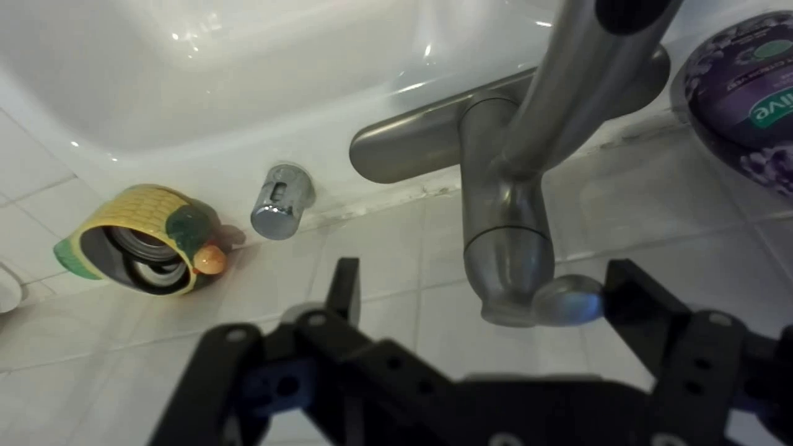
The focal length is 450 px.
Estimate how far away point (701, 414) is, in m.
0.08
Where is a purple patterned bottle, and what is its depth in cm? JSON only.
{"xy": [743, 93], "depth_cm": 26.9}
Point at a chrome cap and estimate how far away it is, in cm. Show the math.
Position in the image: (281, 201)
Edge pixels: (260, 192), (304, 211)
Apparent span = √((304 - 260)² + (211 - 192)²) = 48 px
True span ≈ 4.1 cm
Depth = focal length · true span / apparent span = 450 · 4.1 / 48 = 38.4 cm
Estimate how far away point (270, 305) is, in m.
0.42
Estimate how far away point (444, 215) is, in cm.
40.5
